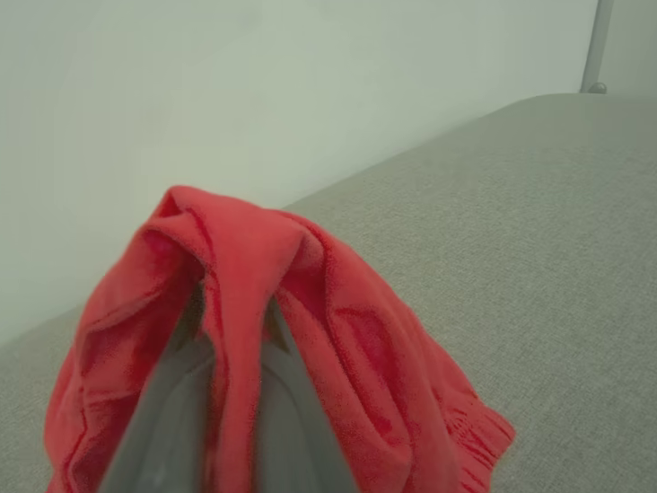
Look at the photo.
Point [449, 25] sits 59.8 cm from the camera.
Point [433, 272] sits 35.0 cm from the camera.
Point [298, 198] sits 52.7 cm from the camera.
